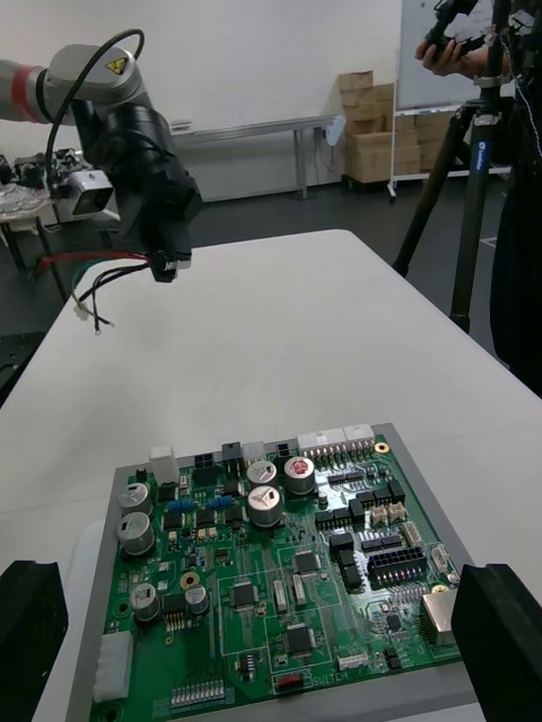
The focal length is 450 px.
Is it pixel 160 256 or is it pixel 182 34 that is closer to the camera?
pixel 160 256

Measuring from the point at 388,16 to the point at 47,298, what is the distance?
3.851 meters

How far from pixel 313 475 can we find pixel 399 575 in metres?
0.070

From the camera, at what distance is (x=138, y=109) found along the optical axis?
0.502 metres

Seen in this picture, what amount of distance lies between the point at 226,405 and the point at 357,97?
4508 mm

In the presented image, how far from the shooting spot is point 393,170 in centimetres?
435.3

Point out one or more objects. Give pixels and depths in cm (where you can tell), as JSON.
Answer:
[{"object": "harness", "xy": [102, 272]}, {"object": "board", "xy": [272, 564], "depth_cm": 22.6}]

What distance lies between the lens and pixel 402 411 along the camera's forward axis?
0.541m

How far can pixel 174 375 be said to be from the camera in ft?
2.189

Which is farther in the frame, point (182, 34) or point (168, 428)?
point (182, 34)

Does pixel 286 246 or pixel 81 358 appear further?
pixel 286 246

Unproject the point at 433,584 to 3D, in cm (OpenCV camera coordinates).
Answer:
(7.9, 10.5, 20.8)

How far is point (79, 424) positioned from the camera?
582 millimetres

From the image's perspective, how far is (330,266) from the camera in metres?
1.002

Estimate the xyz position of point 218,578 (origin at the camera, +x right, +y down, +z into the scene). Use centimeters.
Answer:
(-2.3, 10.9, 22.3)

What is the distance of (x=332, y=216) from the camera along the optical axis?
12.835 ft

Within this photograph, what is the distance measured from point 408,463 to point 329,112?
4.717 metres

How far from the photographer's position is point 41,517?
449mm
